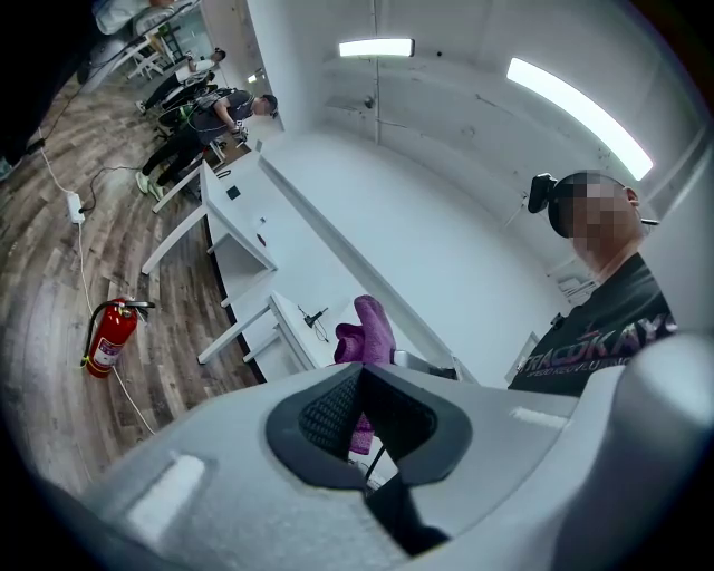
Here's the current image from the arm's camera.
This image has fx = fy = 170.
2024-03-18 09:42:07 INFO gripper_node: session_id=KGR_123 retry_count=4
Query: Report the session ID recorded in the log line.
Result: The session ID is KGR_123.
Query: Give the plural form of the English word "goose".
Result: The plural of "goose" is "geese".
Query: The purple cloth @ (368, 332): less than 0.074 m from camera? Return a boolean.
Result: false
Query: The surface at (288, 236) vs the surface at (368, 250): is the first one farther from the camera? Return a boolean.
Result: true
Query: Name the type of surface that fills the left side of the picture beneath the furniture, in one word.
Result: Floor
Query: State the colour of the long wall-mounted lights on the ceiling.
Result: The ceiling lights are white.
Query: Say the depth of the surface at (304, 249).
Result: 1.70 m
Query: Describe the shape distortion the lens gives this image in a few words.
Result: Strong fisheye distortion, with dark corners.
